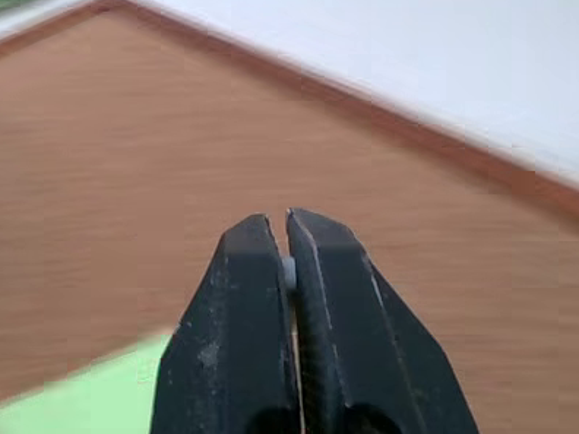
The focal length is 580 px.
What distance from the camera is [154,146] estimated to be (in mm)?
238

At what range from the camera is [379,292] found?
0.248ft

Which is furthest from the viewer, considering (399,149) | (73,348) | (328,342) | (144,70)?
(144,70)

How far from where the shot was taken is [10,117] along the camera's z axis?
26.0cm

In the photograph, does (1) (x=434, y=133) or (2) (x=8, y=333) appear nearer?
(2) (x=8, y=333)

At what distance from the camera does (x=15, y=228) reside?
8.13 inches

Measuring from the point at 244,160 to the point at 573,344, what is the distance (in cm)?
12.7

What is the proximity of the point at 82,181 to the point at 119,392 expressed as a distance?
0.316ft

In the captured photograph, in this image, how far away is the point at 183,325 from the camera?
7.1 centimetres

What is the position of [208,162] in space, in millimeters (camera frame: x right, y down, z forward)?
(-33, -22, 229)

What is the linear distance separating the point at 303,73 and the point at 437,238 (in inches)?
4.55

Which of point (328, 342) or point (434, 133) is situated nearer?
point (328, 342)

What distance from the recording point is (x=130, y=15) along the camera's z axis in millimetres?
334

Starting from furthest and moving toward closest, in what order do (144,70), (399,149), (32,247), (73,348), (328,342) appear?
(144,70)
(399,149)
(32,247)
(73,348)
(328,342)

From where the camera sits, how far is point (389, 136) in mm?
237

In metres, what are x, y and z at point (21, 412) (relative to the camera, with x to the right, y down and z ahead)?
(-0.075, 0.055, 0.156)

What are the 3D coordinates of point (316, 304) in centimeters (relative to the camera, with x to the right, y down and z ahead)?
(0.3, 1.1, 7.4)

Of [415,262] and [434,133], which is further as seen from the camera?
[434,133]

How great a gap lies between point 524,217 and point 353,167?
61mm

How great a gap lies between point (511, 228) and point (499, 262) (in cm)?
1.6

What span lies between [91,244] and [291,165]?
0.267 feet

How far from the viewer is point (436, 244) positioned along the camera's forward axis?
195mm

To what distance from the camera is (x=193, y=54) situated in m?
0.29
